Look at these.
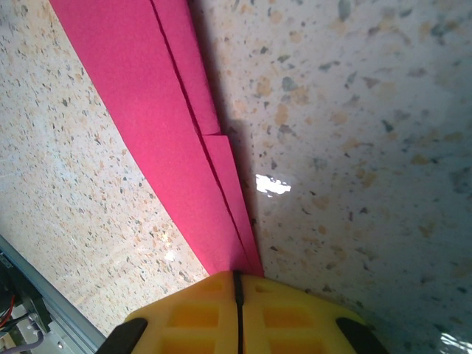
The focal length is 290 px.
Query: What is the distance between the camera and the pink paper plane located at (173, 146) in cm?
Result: Approximately 8.6 centimeters.
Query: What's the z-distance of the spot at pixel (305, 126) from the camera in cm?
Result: Approximately 6.0 centimeters.
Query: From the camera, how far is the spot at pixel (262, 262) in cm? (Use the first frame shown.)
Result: Approximately 8.4 centimeters.
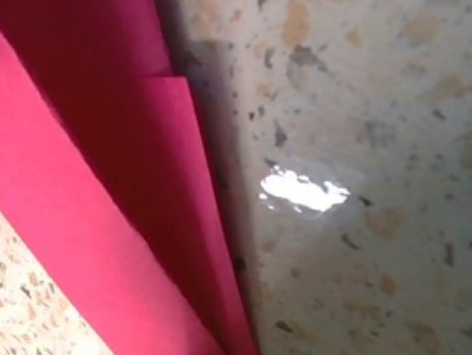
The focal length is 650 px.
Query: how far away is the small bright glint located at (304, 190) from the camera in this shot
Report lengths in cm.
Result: Approximately 6.9 centimeters.
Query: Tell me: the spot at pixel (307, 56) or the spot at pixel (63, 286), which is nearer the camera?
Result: The spot at pixel (307, 56).
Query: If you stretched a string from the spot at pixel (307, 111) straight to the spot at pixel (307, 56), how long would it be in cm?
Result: Approximately 0.6 centimeters.
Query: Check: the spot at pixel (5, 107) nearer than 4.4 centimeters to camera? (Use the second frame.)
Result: Nope.
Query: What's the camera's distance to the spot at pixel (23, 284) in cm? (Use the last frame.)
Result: Approximately 11.8 centimeters.
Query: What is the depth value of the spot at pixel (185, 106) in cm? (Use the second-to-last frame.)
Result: Approximately 7.6 centimeters.
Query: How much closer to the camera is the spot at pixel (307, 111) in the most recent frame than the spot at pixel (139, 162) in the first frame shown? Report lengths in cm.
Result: 3.5 centimeters.
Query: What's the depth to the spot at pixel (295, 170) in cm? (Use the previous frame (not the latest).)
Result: Approximately 6.6 centimeters.
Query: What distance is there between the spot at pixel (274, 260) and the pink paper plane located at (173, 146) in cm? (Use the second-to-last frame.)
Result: Approximately 4.4 centimeters.
